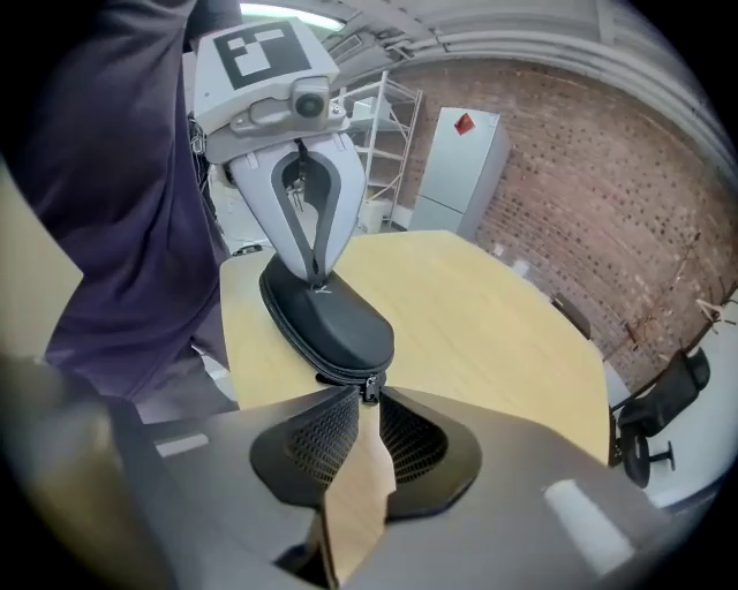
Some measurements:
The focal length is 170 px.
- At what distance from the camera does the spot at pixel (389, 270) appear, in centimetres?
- It's 26.7 centimetres away.
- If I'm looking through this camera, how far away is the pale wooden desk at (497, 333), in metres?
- Roughly 0.209 metres.
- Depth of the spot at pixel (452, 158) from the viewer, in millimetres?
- 1082 millimetres.
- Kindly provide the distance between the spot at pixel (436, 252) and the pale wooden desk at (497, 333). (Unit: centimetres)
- ~21.3 centimetres
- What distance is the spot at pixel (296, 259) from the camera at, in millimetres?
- 102 millimetres.
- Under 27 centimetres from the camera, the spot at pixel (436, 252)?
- Nope
